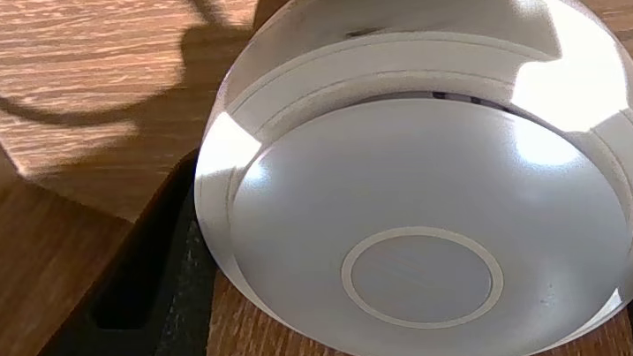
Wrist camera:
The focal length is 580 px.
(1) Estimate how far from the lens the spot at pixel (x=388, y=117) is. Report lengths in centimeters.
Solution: 8.7 centimeters
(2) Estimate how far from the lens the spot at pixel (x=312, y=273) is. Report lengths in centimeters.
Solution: 10.9 centimeters
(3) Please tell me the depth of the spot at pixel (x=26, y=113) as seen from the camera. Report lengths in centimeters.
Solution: 20.1 centimeters
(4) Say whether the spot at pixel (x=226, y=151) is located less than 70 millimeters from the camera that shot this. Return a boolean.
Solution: False
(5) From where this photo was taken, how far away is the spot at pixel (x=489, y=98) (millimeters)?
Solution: 85 millimeters
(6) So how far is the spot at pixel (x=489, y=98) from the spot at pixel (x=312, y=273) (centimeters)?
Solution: 4.7 centimeters
